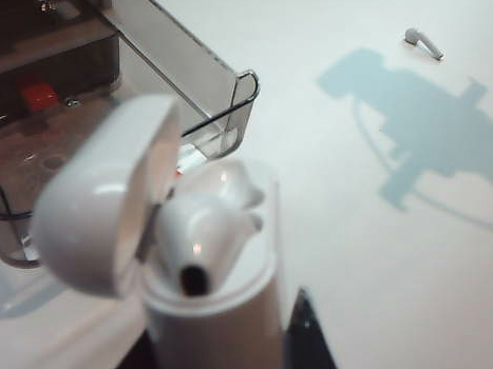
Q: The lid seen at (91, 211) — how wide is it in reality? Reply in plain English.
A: For the lid seen at (91, 211), the width is 13 millimeters.
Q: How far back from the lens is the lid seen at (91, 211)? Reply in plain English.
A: The depth at the lid seen at (91, 211) is 61 millimeters.
